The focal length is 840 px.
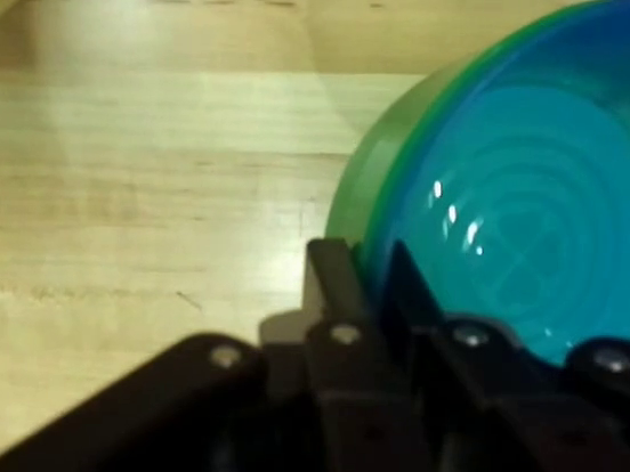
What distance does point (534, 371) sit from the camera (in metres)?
0.124

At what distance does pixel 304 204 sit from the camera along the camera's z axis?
27.9cm

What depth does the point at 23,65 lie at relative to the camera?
0.254 metres

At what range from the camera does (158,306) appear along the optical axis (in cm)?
29.3

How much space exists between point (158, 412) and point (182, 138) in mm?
173

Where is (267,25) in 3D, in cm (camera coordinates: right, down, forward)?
(-1.5, -6.4, 25.3)

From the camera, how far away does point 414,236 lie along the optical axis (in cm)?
21.0

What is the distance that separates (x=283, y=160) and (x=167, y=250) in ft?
0.169

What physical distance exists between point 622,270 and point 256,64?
11.9cm

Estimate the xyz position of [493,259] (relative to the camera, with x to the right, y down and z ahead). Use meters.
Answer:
(0.044, 0.006, 0.217)

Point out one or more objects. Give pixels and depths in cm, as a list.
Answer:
- blue bowl (530, 197): 21.5 cm

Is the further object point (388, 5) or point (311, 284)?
point (388, 5)

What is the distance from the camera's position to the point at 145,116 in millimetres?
263

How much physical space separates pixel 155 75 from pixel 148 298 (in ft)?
0.263

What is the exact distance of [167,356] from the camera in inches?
4.65

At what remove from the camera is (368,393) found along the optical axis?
0.349 ft

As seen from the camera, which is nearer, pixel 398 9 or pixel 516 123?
pixel 516 123

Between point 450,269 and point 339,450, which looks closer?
point 339,450
